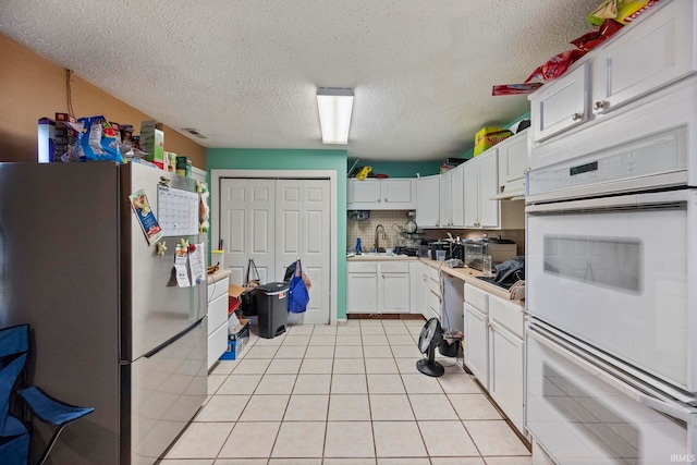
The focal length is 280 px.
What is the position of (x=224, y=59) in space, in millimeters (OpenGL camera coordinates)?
(-764, 1070, -1713)

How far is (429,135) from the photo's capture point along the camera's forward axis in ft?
10.3

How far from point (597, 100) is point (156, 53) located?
226cm

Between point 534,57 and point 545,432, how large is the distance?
6.82 ft

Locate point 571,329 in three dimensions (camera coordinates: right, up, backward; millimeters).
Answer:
(960, -418, -1195)

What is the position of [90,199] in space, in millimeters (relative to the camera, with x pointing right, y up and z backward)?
(-1190, 151, -1281)

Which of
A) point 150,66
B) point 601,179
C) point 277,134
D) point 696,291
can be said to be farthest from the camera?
point 277,134

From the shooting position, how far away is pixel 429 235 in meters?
4.50

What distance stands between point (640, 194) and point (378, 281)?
3187 millimetres

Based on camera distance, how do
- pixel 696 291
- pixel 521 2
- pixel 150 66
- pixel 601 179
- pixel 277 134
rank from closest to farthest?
pixel 696 291
pixel 601 179
pixel 521 2
pixel 150 66
pixel 277 134

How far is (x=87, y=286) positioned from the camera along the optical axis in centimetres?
129

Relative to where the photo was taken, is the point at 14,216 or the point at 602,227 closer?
the point at 602,227

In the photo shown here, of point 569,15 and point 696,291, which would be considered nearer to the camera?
point 696,291

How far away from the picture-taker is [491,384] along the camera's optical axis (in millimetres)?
1990

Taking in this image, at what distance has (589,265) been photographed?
1120 millimetres

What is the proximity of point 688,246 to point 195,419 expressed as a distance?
2.59 meters

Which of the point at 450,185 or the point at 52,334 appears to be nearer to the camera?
the point at 52,334

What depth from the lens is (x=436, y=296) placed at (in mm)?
3334

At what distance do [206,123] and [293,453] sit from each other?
2.87 meters

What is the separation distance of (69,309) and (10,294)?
0.89ft

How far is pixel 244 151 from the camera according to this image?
3.69m

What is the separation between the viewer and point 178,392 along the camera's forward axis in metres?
1.65

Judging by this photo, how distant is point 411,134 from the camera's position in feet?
10.1
